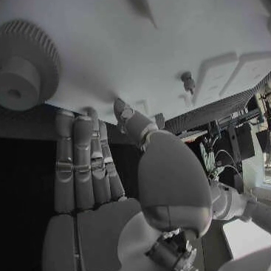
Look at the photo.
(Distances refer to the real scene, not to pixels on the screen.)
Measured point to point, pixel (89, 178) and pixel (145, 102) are 0.106 m apart.
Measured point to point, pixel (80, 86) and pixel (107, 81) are 0.026 m apart.
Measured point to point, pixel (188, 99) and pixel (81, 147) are 0.168 m apart.
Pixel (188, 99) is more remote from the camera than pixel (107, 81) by 0.066 m.
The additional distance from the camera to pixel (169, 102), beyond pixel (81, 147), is 0.087 m.
